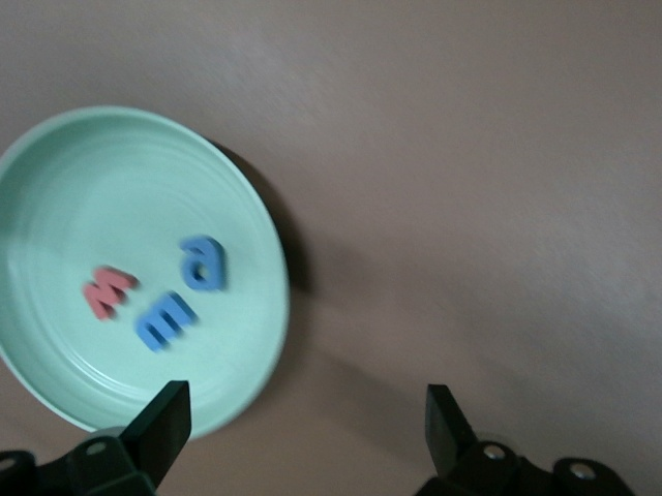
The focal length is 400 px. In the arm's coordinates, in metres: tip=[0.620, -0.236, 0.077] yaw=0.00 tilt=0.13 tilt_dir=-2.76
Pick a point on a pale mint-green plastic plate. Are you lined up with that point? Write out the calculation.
Pale mint-green plastic plate: at (107, 185)
Spot straight below the gripper: (334, 334)
Error right in the image ≈ -0.142 m
Error up in the image ≈ 0.094 m
Image right, in the arm's axes = (cos(yaw), sin(yaw)) = (cos(0.00), sin(0.00)) = (1.000, 0.000)
Image up, in the arm's axes = (-sin(yaw), cos(yaw)) = (0.000, 1.000)
Move = error right · image right + error up · image up = -0.142 · (1.000, 0.000) + 0.094 · (0.000, 1.000) = (-0.142, 0.094) m
Goal = tip + move = (0.620, -0.236) + (-0.142, 0.094) = (0.478, -0.142) m
Length of the move = √((-0.142)² + 0.094²) = 0.170 m
Lined up (within 0.02 m)? 0.170 ≥ 0.02, so no
